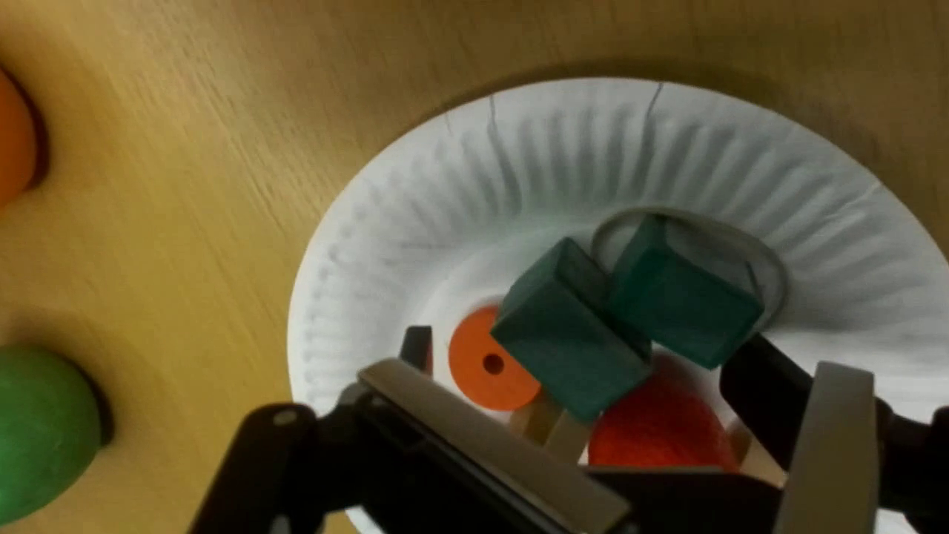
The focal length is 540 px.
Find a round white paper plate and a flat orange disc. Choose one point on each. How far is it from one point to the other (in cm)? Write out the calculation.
Round white paper plate: pixel (371, 251), depth ≈ 19.3 cm
Flat orange disc: pixel (471, 360), depth ≈ 20.1 cm
Difference across the image ≈ 5.4 cm
Depth difference = 20.1 - 19.3 = 0.8 cm
Straight-line distance = sqrt(difference across the image^2 + depth difference^2) = sqrt(5.4^2 + 0.8^2) = 5.5 cm
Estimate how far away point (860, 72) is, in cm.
14.3
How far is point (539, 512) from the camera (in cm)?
7.4
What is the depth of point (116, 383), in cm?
27.8
